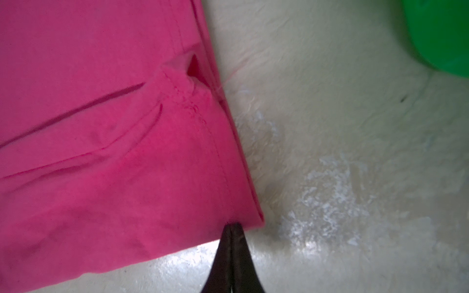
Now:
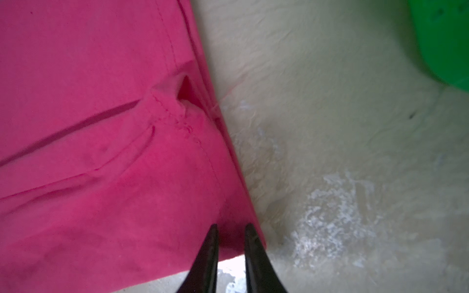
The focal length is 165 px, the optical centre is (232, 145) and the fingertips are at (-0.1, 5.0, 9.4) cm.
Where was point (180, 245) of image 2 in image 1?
[180, 224]
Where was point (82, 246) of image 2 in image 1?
[86, 224]
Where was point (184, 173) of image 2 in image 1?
[186, 154]
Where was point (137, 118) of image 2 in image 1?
[146, 95]
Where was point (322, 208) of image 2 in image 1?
[318, 188]
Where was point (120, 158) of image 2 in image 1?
[127, 137]
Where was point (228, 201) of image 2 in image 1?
[229, 182]
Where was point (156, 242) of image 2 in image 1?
[158, 220]
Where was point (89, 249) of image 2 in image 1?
[93, 227]
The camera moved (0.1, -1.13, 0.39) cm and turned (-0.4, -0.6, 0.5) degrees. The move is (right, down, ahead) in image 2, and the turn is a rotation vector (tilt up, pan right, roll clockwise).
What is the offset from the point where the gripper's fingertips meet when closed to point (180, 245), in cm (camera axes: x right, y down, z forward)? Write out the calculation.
Match in image 1: (180, 224)
Lens distortion: small
Corrected for the turn = (180, 224) rotated by (0.4, 0.6, -0.5) degrees = (183, 223)
Disparity in y = 223 − 245 = -22 px
Pixels from centre = 223 − 145 = 78 px
Depth = (focal length × move down − pixels from centre × move ahead) / disparity = (165 × (-1.13) − 78 × 0.39) / (-22) = (-186.45 − 30.42) / (-22) = -216.87 / (-22) = 9.9 cm
Right of the camera ≈ -3.1 cm
Down from the camera ≈ 5.6 cm
Offset = (right, down, depth) − fingertips = (-3.1, 5.6, 9.9) − (-0.1, 5.0, 9.4) = (-3.0, 0.6, 0.5) cm
Between the fingers? maybe
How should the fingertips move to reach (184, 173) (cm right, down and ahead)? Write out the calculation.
Match in image 1: (186, 154)
Lens distortion: small
Corrected for the turn = (186, 154) rotated by (0.4, 0.6, -0.5) degrees = (188, 153)
Disparity in y = 153 − 173 = -20 px
Pixels from centre = 153 − 145 = 8 px
Depth = (focal length × move down − pixels from centre × move ahead) / disparity = (165 × (-1.13) − 8 × 0.39) / (-20) = (-186.45 − 3.12) / (-20) = -189.57 / (-20) = 9.5 cm
Right of the camera = (x − centre x) × depth / focal length = (184 − 232) × 9.5 / 165 = -2.8 cm
Down from the camera = (y − centre y) × depth / focal length = (173 − 145) × 9.5 / 165 = 1.6 cm
Offset = (right, down, depth) − fingertips = (-2.8, 1.6, 9.5) − (-0.1, 5.0, 9.4) = (-2.7, -3.4, 0.1) cm
Between the fingers? no
